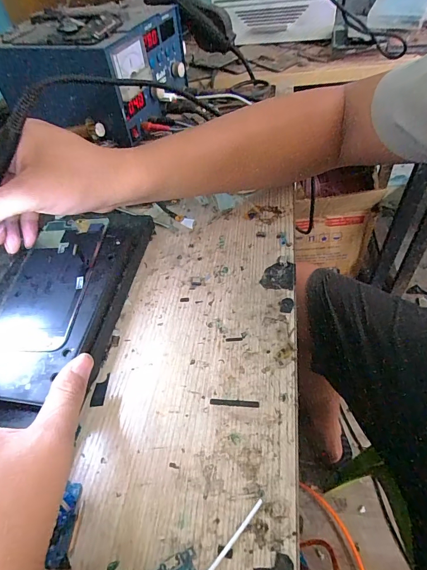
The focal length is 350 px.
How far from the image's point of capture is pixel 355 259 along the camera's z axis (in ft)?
3.64

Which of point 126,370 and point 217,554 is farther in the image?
point 126,370

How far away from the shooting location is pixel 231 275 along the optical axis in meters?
0.34

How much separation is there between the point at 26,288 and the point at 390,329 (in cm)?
53.9

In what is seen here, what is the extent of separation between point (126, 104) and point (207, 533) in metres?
0.48

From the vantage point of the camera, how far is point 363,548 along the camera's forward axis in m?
0.79

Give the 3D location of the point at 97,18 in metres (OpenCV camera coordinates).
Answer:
(-0.143, -0.327, 0.416)

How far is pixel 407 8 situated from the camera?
66.0 cm

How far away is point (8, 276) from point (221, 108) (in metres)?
0.41

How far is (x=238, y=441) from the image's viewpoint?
0.805ft

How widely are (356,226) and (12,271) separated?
950 mm

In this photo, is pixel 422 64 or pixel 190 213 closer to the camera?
pixel 422 64

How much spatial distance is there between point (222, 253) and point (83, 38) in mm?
312

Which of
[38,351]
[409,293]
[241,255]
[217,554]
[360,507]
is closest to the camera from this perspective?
[217,554]

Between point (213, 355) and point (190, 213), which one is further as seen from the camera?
point (190, 213)

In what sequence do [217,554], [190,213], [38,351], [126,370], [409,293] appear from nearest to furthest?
[217,554]
[38,351]
[126,370]
[190,213]
[409,293]

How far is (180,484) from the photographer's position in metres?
0.23

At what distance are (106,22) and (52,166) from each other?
0.925 feet

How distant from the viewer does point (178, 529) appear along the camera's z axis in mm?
216

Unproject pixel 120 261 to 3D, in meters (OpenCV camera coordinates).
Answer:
(-0.088, -0.022, 0.322)

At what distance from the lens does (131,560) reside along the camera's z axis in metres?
0.21

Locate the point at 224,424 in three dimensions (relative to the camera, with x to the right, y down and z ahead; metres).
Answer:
(0.007, 0.102, 0.253)

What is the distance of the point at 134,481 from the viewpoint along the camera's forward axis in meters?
0.23
